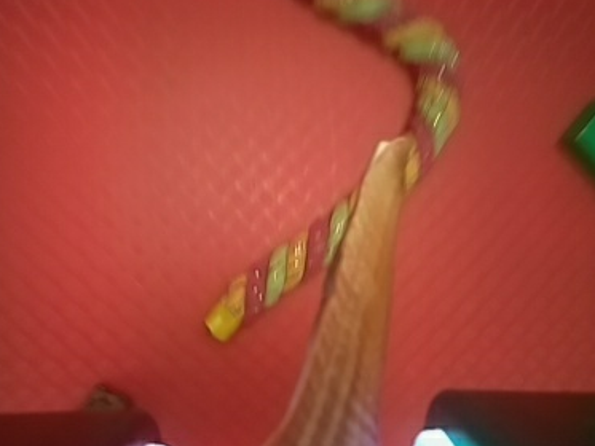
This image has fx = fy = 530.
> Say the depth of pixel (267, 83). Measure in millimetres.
approximately 231 mm
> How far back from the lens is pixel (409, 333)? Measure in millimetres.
approximately 237 mm
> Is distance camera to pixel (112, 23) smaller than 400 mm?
yes
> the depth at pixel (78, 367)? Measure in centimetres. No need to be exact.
approximately 21 cm
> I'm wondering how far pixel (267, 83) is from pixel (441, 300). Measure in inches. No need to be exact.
approximately 5 in
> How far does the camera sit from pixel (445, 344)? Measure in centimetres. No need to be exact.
approximately 24 cm
